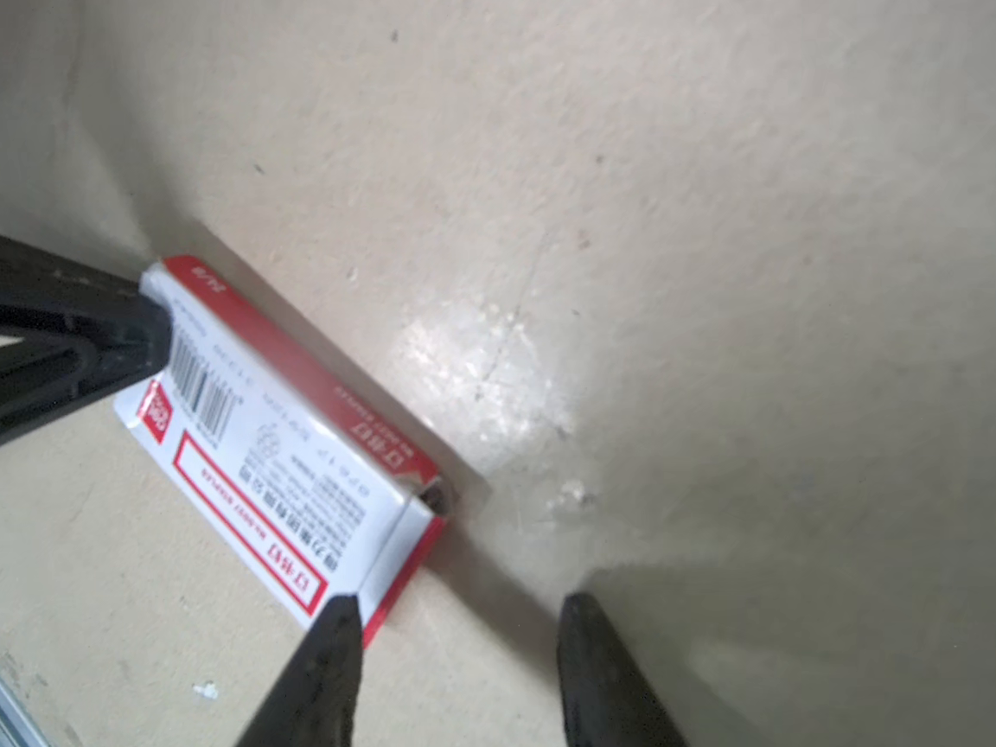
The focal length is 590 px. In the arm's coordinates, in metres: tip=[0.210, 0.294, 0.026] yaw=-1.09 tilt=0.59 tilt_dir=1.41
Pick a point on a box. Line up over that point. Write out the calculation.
Box: at (316, 489)
Spot straight below the gripper: (486, 595)
Error right in the picture ≈ -0.028 m
Error up in the picture ≈ 0.017 m
Picture right, in the arm's axes = (cos(yaw), sin(yaw)) = (cos(-1.09), sin(-1.09)) = (0.462, -0.887)
Picture up, in the arm's axes = (-sin(yaw), cos(yaw)) = (0.887, 0.462)
Move = error right × picture right + error up × picture up = -0.028 × (0.462, -0.887) + 0.017 × (0.887, 0.462) = (0.002, 0.033) m
Goal = tip + move = (0.210, 0.294) + (0.002, 0.033) = (0.212, 0.327) m
Length of the move = √(0.002² + 0.033²) = 0.033 m
Lined up before the move (within 0.02 m)? 0.033 ≥ 0.02, so no
